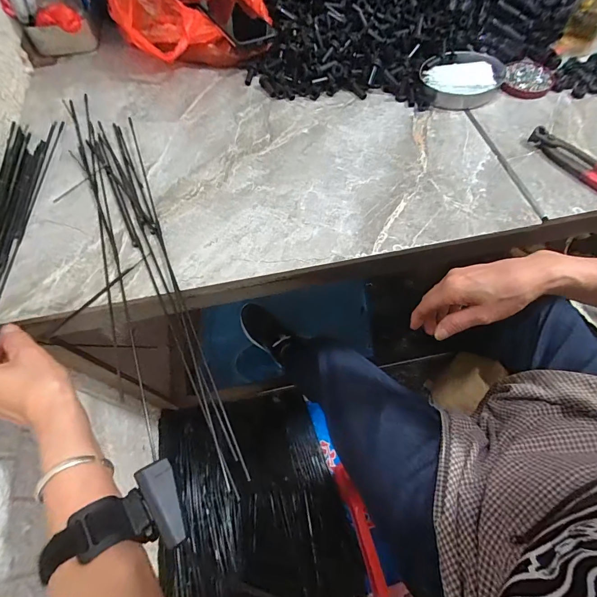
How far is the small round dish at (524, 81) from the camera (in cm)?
56.3
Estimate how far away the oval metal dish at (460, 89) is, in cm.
55.7
